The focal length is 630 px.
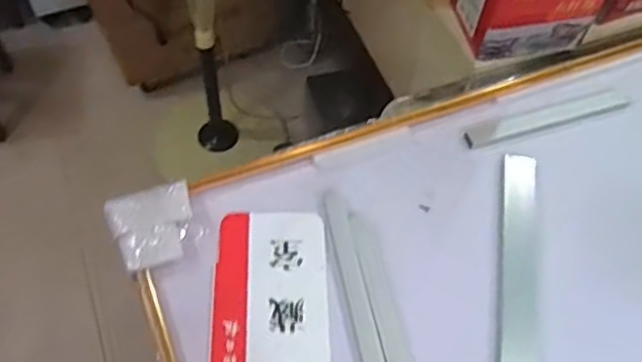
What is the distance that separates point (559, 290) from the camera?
0.828 meters

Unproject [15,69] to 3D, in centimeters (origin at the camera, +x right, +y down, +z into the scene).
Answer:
(-104.5, -38.1, 207.9)

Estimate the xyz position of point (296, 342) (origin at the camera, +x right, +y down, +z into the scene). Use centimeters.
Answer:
(-3.0, 20.0, 76.8)

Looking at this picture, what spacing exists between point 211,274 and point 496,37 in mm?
574

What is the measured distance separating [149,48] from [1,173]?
624 millimetres

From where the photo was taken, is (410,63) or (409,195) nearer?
(409,195)

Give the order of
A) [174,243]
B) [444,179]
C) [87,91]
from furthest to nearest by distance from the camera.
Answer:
[87,91]
[444,179]
[174,243]

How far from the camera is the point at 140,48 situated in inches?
75.72

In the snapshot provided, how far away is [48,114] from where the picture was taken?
2026 mm

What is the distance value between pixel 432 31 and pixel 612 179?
1.309 ft

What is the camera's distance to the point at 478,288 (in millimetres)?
808

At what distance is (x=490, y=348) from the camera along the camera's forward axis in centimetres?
76.3

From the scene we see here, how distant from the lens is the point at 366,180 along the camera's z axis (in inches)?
35.34

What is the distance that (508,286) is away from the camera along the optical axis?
32.03 inches

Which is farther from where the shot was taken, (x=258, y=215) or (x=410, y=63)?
(x=410, y=63)

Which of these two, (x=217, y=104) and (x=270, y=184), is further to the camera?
(x=217, y=104)

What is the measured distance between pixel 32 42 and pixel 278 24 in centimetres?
86.0

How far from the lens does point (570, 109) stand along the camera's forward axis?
0.982m

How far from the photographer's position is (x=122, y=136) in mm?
1969

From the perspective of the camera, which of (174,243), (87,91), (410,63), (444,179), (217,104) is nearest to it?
(174,243)

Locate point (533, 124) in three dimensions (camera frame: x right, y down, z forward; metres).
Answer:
(0.309, -0.082, 0.958)

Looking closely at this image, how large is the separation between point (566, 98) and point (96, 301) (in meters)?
1.293

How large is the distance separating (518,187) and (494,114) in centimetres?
13.2
